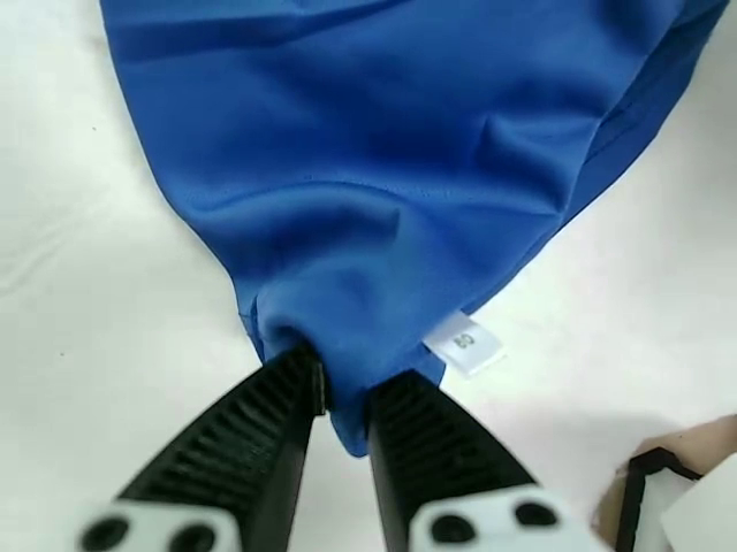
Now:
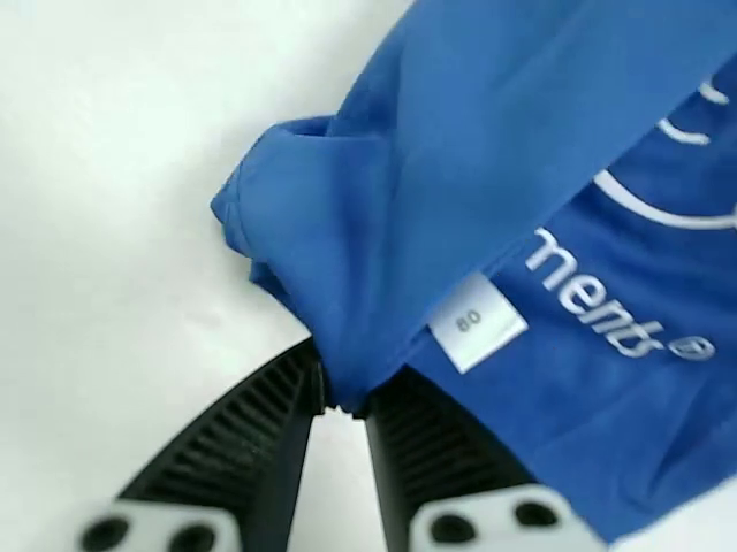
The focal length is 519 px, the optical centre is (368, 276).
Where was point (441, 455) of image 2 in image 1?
on the gripper
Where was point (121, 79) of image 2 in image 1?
out of view
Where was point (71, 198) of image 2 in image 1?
out of view
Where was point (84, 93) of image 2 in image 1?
out of view
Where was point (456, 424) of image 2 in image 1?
on the gripper
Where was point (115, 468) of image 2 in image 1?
[24, 245]
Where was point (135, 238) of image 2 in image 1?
out of view
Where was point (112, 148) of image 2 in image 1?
out of view
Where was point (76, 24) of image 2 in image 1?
out of view
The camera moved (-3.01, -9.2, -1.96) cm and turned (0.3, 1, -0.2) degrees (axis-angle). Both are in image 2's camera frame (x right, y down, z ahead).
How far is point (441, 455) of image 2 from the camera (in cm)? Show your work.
Same point in image 1: it moves with the camera, so can't triangulate
Estimated depth ~ 9.2 cm
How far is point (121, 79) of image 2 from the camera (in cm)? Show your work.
Same point in image 1: out of view, so can't triangulate
Estimated depth ~ 16.0 cm
